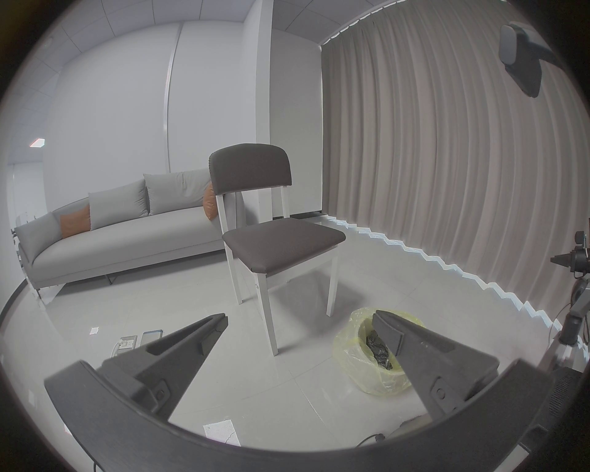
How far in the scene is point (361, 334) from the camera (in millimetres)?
421

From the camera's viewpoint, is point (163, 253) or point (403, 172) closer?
point (163, 253)

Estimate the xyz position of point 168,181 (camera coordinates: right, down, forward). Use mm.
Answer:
(-1183, -523, 1186)

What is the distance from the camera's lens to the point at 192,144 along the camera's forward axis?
1.393m

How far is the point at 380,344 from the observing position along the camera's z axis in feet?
1.468

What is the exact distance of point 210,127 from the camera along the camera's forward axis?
4.647 ft

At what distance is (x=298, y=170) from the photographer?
209.9 centimetres

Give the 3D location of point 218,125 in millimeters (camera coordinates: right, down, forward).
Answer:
(-872, -1260, 1449)

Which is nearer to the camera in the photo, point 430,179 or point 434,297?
point 434,297

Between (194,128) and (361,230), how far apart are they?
7.448 ft

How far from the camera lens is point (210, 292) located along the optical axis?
2.969 feet

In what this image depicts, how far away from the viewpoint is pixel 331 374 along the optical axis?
47.7cm

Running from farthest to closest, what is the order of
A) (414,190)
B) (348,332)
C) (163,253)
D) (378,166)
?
(378,166) > (414,190) > (163,253) > (348,332)

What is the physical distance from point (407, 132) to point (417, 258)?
46.57 inches

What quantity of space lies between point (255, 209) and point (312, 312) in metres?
0.968

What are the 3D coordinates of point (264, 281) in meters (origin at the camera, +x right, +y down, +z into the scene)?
(-0.086, 0.122, 0.423)

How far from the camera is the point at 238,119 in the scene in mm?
1293

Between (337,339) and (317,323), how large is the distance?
0.987 ft

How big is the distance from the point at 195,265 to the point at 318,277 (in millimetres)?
1003

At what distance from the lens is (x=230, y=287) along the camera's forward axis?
37.80 inches

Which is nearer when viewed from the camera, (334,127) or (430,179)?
(430,179)

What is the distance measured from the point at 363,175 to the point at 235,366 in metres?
1.965

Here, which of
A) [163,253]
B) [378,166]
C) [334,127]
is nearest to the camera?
[163,253]
